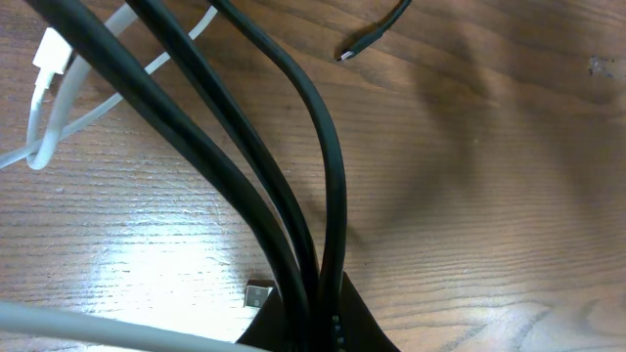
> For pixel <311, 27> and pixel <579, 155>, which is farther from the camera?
pixel <579, 155>
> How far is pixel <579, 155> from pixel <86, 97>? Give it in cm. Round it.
37 centimetres
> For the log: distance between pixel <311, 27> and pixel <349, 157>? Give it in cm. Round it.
8 centimetres
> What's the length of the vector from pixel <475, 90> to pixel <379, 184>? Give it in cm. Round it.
10 centimetres
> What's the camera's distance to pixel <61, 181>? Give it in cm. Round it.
15 centimetres
